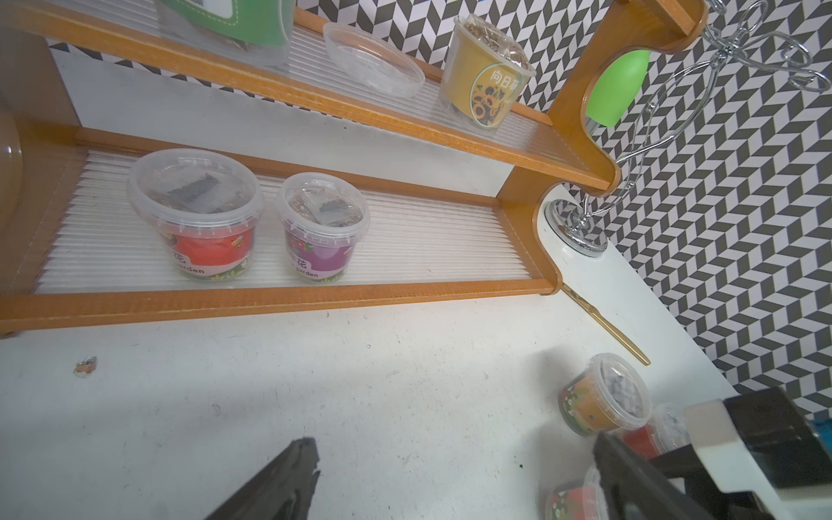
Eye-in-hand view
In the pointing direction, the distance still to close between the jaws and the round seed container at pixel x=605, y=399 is 14 centimeters.
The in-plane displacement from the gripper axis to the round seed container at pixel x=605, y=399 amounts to 15 centimeters to the right and 13 centimeters down.
